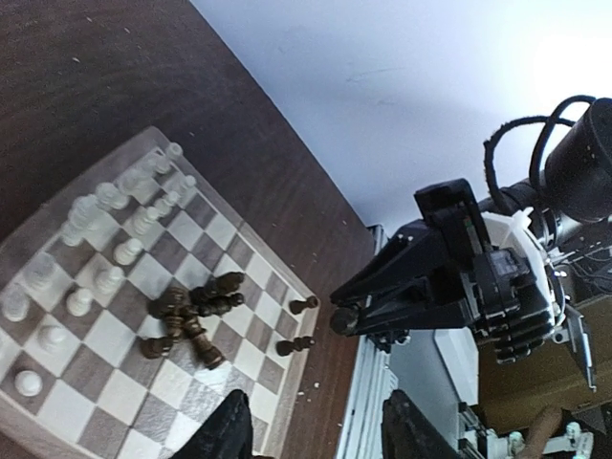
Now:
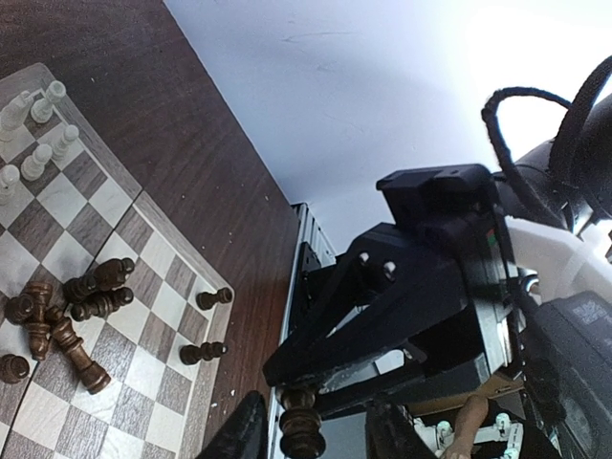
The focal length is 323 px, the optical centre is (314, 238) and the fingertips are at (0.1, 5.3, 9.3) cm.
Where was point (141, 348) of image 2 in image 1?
[246, 340]
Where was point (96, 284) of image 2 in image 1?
[217, 289]
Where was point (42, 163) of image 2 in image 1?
[170, 204]
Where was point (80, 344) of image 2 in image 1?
[204, 333]
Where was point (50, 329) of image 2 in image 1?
[182, 321]
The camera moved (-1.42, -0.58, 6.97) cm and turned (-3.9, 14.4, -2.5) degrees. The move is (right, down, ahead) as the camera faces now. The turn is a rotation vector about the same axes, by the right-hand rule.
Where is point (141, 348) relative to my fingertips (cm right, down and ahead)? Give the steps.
Same point in image 1: (246, 340)
Lens distortion: too large to triangulate
Estimated depth: about 19.7 cm
Right of the camera: about -12.3 cm
Down from the camera: about 7.8 cm
From the fingertips = (right, down, depth) - fingertips = (-12.3, 7.8, 19.7) - (0.1, 5.3, 9.3) = (-12.4, 2.5, 10.4) cm
If I closed now, would that point be between the fingertips? no
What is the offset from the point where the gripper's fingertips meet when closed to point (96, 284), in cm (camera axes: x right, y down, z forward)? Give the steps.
Same point in image 1: (217, 289)
Lens distortion: too large to triangulate
Estimated depth: about 15.5 cm
Right of the camera: about -12.6 cm
Down from the camera: about 2.7 cm
From the fingertips = (right, down, depth) - fingertips = (-12.6, 2.7, 15.5) - (0.1, 5.3, 9.3) = (-12.7, -2.6, 6.2) cm
If I closed now, would that point be between the fingertips? no
